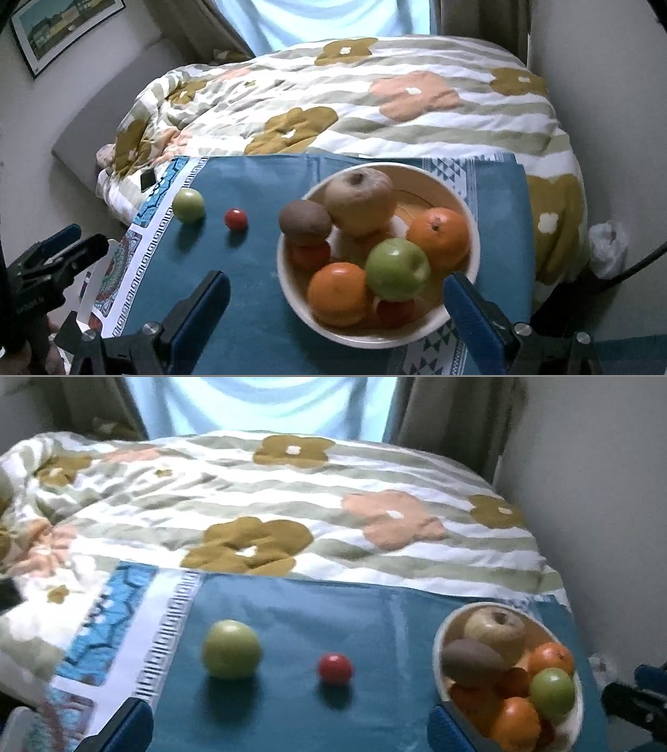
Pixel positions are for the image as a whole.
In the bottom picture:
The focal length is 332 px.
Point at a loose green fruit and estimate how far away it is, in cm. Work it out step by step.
Position in the image: (232, 650)
Opposite edges: (202, 650), (262, 650)
Span in pixels = 262 - 202 = 60 px
True span ≈ 5.3 cm
Distance = focal length · true span / span in pixels = 332 · 5.3 / 60 = 29.3 cm
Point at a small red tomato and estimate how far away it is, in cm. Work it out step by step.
Position in the image: (336, 668)
Opposite edges: (317, 669), (353, 669)
Span in pixels = 353 - 317 = 36 px
True span ≈ 3.3 cm
Distance = focal length · true span / span in pixels = 332 · 3.3 / 36 = 30.4 cm
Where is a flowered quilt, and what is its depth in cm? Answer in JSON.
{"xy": [272, 531], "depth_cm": 76.0}
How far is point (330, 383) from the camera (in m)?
1.24
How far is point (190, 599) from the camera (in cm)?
37.3
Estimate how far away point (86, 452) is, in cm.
101.4
